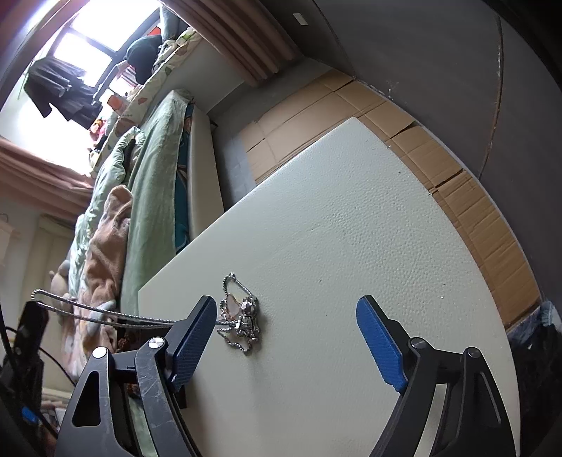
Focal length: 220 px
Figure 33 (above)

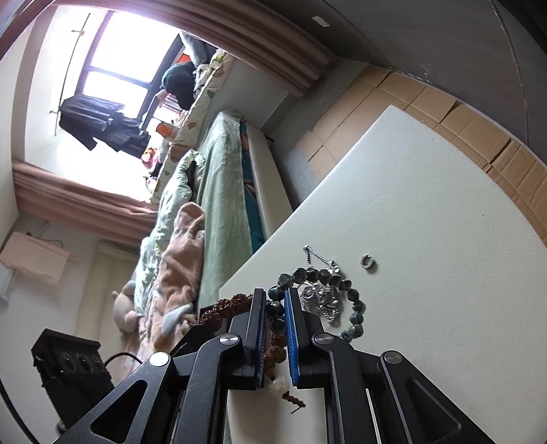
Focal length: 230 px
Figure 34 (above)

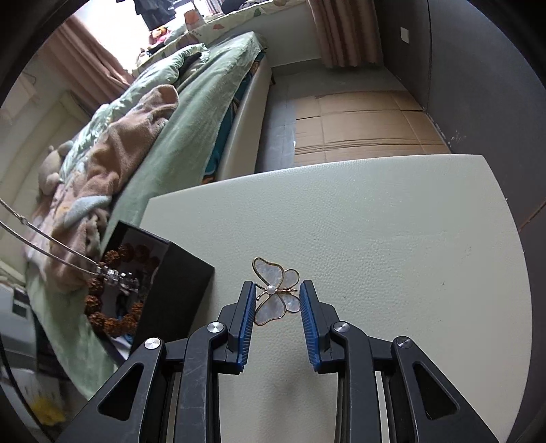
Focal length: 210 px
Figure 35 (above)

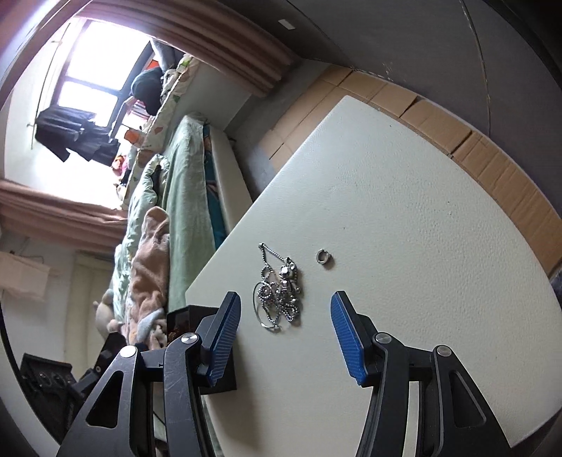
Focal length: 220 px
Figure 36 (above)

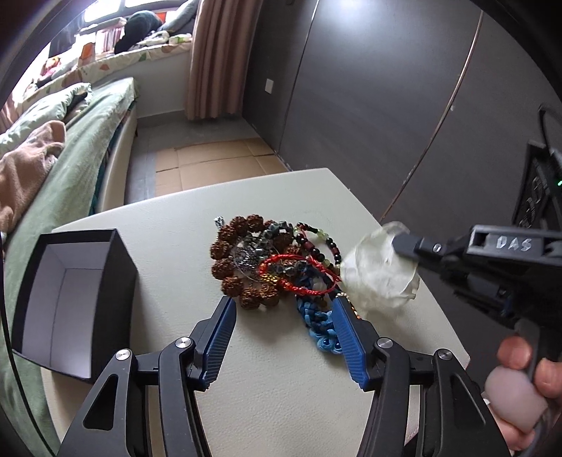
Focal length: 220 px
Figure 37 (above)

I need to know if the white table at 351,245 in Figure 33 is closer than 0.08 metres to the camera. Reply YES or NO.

NO.

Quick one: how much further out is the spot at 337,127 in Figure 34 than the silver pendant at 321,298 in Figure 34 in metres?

Approximately 0.832 metres.

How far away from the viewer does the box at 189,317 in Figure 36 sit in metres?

Approximately 0.233 metres.

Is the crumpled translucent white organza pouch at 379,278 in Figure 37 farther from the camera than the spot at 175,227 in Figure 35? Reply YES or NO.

NO.

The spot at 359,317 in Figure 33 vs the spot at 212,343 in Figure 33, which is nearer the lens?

The spot at 359,317 in Figure 33.

